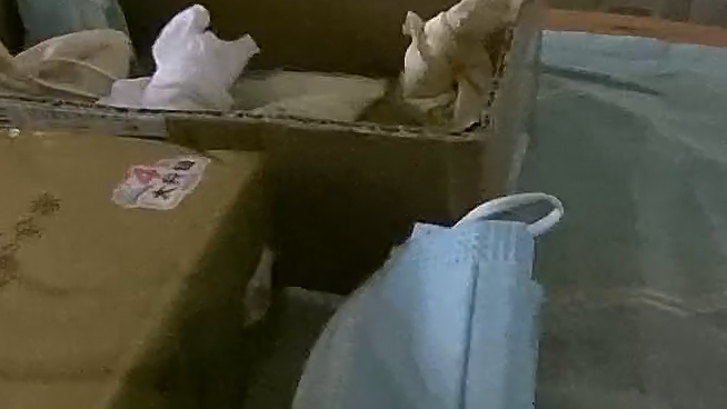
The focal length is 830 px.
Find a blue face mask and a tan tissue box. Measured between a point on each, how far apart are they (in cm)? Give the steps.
Blue face mask: at (426, 361), depth ≈ 17.7 cm
Tan tissue box: at (55, 321), depth ≈ 15.7 cm
Gap across the image ≈ 7.7 cm
Depth gap = 17.7 - 15.7 = 2.0 cm
Total distance = sqrt(gap across the image^2 + depth gap^2) = sqrt(7.7^2 + 2.0^2) = 8.0 cm
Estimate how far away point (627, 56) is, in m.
0.371
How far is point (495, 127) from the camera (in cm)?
21.9
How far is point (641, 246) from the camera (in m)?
0.261
